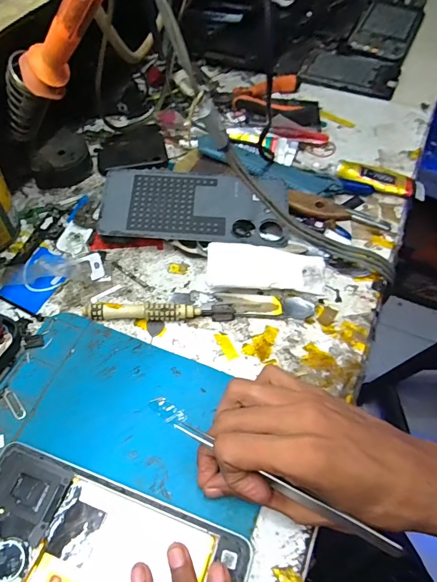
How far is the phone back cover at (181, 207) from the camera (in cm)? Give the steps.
Endpoints: (100, 202), (287, 210)
True size ≈ 16.7 cm
Size in pixels = √((287 − 100)² + (210 − 202)²) = 187 px
Focal length ≈ 390 px
Distance from the camera = focal length × true size / size in pixels = 390 × 16.7 / 187 = 34.8 cm
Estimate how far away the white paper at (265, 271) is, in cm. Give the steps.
Endpoints: (206, 264), (324, 272)
True size ≈ 9.7 cm
Size in pixels = √((324 − 206)² + (272 − 264)²) = 118 px
Distance from the camera = focal length × true size / size in pixels = 390 × 9.7 / 118 = 32.1 cm
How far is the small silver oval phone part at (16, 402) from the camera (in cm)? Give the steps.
Endpoints: (4, 389), (23, 419)
True size ≈ 2.5 cm
Size in pixels = √((23 − 4)² + (419 − 389)²) = 36 px
Distance from the camera = focal length × true size / size in pixels = 390 × 2.5 / 36 = 27.1 cm
